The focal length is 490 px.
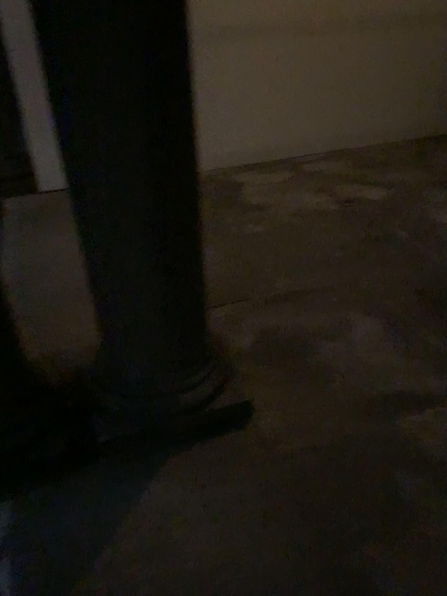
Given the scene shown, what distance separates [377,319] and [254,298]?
2.10 feet

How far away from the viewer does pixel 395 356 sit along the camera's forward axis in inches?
86.0

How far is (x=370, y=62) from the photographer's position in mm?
4457

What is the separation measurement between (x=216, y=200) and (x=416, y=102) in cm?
234

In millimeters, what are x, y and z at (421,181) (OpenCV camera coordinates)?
(1599, -884, 3965)

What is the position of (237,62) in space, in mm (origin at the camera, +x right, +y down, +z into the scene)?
(124, -1891, 4078)

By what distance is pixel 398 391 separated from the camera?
2.00 m

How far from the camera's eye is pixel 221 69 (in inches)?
159

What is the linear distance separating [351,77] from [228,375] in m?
3.57

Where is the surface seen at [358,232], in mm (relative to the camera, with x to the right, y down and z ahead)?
(903, -390, 3275)

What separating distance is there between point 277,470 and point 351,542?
0.33 metres

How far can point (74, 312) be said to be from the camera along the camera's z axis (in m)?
2.50

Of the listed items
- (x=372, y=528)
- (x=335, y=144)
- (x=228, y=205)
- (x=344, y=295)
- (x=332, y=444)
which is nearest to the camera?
(x=372, y=528)

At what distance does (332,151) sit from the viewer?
15.6 ft

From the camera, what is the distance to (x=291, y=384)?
2.08 meters

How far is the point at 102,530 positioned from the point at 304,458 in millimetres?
718

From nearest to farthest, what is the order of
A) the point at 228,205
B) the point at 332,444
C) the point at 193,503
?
the point at 193,503, the point at 332,444, the point at 228,205

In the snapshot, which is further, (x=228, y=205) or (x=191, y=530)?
(x=228, y=205)

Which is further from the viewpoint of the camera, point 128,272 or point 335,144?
point 335,144

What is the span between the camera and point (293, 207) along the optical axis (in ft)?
12.3

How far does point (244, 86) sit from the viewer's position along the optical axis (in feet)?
13.8

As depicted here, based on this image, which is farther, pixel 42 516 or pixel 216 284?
pixel 216 284

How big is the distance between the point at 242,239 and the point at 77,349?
1.41 metres
